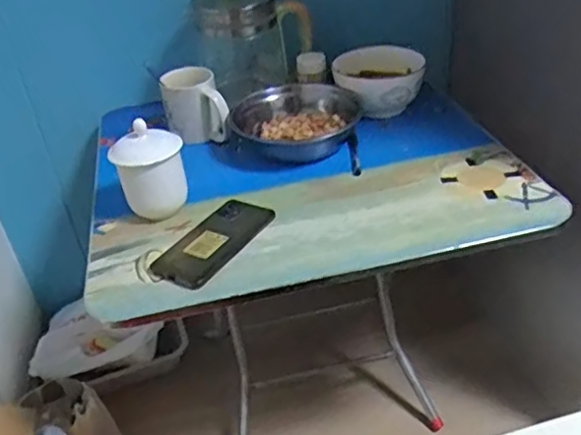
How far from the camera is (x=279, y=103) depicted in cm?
94.1

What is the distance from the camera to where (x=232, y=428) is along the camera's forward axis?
1058 millimetres

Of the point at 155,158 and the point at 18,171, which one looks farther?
the point at 18,171

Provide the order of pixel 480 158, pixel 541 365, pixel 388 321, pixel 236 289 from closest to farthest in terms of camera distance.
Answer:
pixel 236 289 → pixel 480 158 → pixel 541 365 → pixel 388 321

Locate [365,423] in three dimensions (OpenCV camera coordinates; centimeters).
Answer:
(13.2, 36.0, 105.0)

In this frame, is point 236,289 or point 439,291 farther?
point 439,291

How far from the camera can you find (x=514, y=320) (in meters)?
1.015

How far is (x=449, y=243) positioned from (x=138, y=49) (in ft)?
2.008

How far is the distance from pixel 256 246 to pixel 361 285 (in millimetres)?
446

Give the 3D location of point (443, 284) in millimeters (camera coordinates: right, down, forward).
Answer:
(269, 118, 1056)

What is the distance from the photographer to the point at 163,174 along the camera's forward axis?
73.9cm

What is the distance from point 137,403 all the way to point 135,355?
0.286ft

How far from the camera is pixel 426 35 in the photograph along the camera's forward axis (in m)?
1.159

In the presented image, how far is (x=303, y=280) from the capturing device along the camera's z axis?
66.7cm

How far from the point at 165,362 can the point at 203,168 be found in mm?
448

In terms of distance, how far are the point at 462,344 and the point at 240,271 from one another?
21.18 inches

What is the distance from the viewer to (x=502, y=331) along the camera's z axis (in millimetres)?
1022

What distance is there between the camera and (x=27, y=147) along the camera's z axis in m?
1.027

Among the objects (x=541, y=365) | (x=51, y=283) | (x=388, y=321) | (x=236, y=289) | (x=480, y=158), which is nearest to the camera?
(x=236, y=289)

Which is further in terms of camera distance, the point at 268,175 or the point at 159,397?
the point at 159,397

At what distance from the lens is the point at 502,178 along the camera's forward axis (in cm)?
79.7

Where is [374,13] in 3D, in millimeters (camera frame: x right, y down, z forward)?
(157, -381, 1121)

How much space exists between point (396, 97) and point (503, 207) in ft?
0.860
